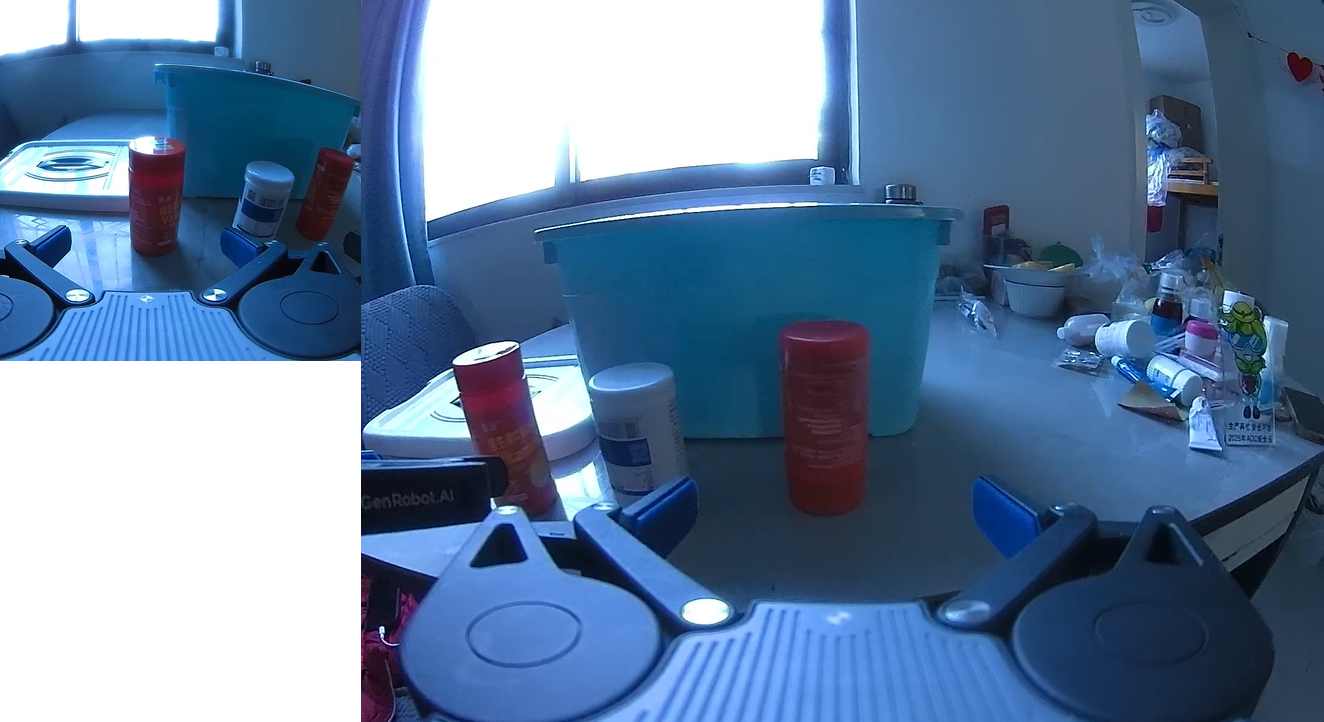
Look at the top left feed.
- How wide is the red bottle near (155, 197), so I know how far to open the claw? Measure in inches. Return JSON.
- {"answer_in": 1.8}
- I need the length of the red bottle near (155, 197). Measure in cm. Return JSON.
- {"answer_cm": 11.3}
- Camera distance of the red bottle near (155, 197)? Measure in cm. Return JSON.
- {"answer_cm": 19.2}
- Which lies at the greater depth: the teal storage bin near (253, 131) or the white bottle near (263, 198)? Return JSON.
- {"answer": "teal storage bin"}
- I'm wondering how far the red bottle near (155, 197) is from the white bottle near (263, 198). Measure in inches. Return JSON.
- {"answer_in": 3.7}
